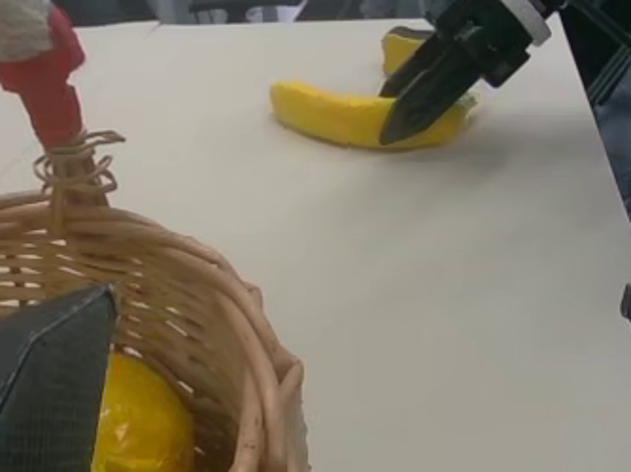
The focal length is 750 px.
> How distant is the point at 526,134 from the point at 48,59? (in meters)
0.394 meters
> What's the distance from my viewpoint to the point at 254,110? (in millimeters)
580 millimeters
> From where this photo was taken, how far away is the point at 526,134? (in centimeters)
51.4 centimeters
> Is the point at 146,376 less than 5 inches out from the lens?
no
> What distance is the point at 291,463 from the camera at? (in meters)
0.139 meters
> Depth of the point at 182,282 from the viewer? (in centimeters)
20.7 centimeters
